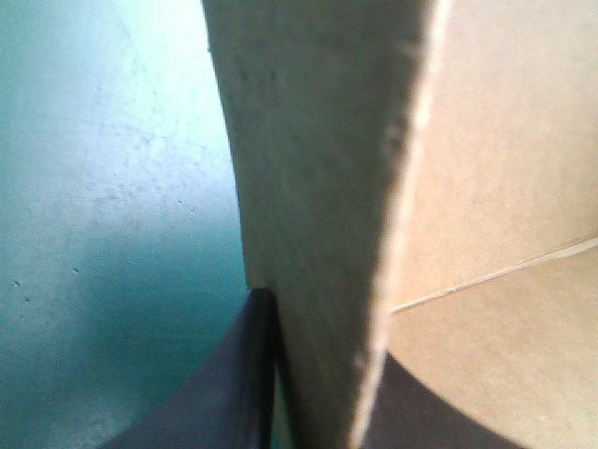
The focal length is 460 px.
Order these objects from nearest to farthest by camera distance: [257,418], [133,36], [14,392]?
1. [257,418]
2. [14,392]
3. [133,36]

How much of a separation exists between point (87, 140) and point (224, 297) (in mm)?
139

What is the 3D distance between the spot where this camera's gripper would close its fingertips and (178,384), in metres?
0.202

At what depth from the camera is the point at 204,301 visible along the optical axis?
311 mm

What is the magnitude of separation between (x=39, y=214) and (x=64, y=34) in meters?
0.129

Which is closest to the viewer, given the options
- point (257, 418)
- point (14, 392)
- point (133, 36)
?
point (257, 418)

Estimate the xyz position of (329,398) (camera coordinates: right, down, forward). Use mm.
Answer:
(6, 32, 77)

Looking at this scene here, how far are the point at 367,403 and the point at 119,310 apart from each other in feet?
0.824

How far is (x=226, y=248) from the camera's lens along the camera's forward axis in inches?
12.97

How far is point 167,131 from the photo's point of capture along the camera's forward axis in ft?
1.099

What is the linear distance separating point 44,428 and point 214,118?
22.7 cm

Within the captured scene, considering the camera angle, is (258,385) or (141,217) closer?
(258,385)

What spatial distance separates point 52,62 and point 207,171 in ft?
0.406

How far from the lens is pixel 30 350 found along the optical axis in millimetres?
259

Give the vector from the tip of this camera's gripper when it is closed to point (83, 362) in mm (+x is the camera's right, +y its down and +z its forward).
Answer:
(-123, 61, 149)

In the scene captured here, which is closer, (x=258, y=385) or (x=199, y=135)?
(x=258, y=385)

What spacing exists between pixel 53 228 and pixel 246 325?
0.231 m

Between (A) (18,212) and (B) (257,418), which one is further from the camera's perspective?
(A) (18,212)

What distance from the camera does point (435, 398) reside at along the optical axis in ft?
0.232

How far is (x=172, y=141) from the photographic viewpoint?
1.099 feet

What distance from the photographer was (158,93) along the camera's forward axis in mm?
341

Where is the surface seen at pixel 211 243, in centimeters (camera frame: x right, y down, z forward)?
(-5.9, 3.0, 32.5)

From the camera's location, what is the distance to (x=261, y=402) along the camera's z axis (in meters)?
0.070

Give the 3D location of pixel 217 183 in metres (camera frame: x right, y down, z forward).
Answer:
(-0.058, -0.013, 0.341)

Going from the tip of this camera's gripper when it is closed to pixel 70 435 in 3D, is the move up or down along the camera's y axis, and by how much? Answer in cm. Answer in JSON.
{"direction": "down", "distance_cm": 9.7}

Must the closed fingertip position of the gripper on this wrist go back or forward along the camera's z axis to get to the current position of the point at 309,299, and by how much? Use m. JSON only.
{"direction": "back", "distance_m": 0.038}

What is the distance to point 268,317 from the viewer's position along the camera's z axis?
0.328 ft
